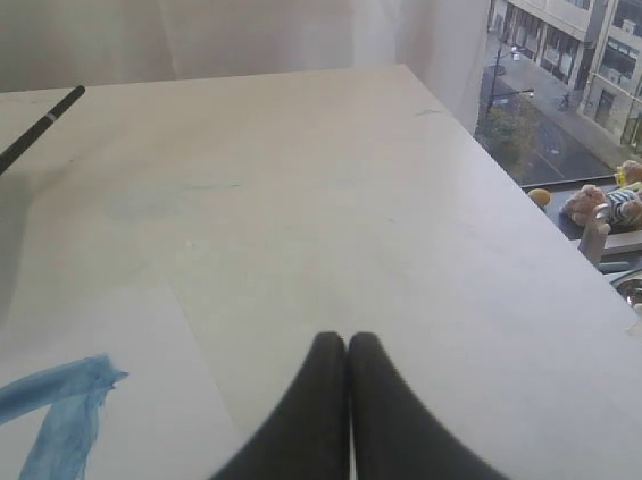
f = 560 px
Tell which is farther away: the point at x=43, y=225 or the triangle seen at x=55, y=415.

point at x=43, y=225

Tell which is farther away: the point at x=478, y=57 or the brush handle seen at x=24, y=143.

point at x=478, y=57

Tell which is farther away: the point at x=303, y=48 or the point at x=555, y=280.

point at x=303, y=48

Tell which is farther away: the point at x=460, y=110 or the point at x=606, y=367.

point at x=460, y=110

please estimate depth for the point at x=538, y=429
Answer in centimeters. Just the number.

28.2

